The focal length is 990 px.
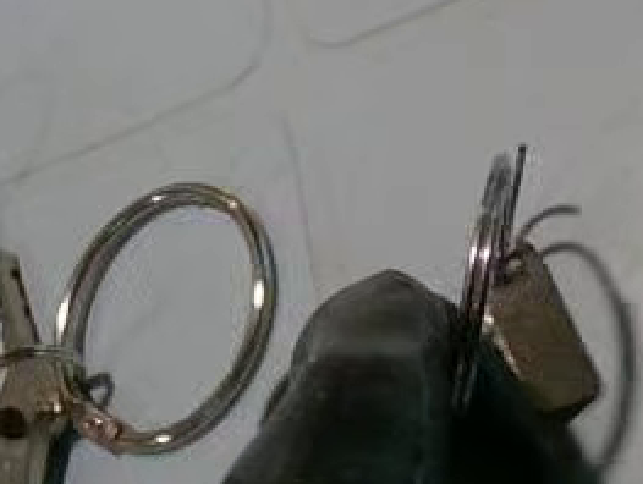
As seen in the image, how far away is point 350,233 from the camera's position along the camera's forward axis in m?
0.142

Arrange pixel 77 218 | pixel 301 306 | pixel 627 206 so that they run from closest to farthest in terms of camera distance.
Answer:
pixel 627 206
pixel 301 306
pixel 77 218

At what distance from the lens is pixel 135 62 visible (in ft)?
0.610

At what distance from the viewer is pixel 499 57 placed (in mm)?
138

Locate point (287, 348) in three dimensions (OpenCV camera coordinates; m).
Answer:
(-0.005, 0.015, 0.141)

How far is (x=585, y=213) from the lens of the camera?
0.396 ft

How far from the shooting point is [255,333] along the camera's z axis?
0.476 ft

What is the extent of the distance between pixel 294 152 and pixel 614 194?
0.054 metres

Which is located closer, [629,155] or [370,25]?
[629,155]

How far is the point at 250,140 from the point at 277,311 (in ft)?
0.102

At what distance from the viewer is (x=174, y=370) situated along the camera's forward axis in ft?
0.501

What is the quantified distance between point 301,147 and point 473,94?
2.9 cm

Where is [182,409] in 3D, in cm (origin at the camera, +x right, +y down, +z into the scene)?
(-2.0, 2.4, 14.9)

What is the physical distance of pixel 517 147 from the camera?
0.131 meters

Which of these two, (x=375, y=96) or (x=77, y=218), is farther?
(x=77, y=218)

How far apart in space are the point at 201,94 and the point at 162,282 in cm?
3.4

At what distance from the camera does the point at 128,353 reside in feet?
0.525

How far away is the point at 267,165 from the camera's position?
0.157m

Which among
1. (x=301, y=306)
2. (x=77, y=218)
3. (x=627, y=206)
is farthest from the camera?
(x=77, y=218)

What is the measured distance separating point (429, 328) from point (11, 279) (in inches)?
4.05

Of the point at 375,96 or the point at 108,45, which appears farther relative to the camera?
the point at 108,45

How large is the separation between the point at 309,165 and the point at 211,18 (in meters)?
0.042

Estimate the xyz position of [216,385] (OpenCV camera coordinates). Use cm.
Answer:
(-1.5, 2.0, 14.6)
